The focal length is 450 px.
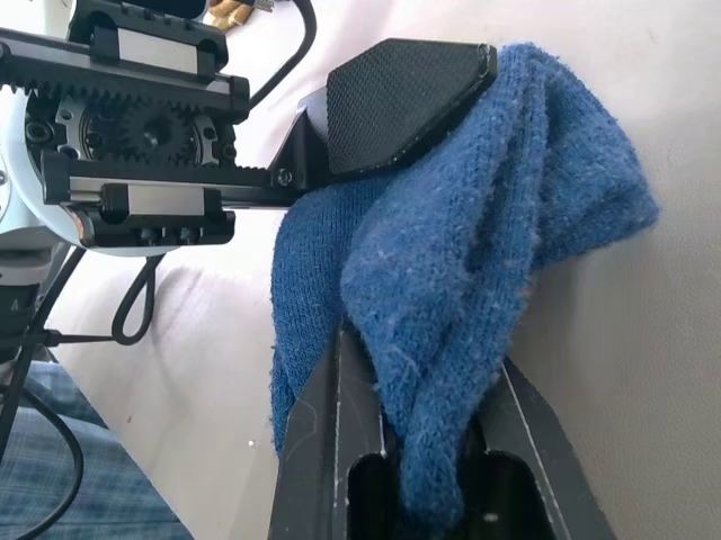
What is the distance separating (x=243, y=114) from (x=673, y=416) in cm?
13.0

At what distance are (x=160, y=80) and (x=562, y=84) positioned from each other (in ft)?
0.333

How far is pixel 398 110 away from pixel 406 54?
1.2cm

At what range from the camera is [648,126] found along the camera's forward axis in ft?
0.297

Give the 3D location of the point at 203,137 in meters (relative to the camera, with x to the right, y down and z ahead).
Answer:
(-0.045, -0.040, 0.132)

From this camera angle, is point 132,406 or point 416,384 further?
point 132,406

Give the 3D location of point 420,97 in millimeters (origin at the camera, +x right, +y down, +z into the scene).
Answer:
(15, -38, 97)

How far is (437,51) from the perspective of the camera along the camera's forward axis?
9.3 centimetres

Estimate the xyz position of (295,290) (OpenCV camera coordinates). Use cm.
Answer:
(-1.4, 0.4, 10.3)

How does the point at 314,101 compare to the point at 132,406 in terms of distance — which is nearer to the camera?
the point at 314,101

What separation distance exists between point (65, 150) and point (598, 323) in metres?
0.132

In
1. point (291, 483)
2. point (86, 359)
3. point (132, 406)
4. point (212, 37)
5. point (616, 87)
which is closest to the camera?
point (291, 483)

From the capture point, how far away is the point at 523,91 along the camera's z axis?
0.075 m

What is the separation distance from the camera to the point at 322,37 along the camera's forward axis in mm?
219

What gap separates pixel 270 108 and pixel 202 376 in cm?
13.9

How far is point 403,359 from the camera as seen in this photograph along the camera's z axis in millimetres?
63

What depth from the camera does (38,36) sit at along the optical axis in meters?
0.108

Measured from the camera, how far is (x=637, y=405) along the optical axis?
0.075m

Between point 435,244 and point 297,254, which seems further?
point 297,254

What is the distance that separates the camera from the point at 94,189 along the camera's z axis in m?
0.109

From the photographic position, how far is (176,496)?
6.70 inches

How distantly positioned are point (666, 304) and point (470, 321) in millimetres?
40

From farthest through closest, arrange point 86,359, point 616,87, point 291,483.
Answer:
point 86,359, point 616,87, point 291,483
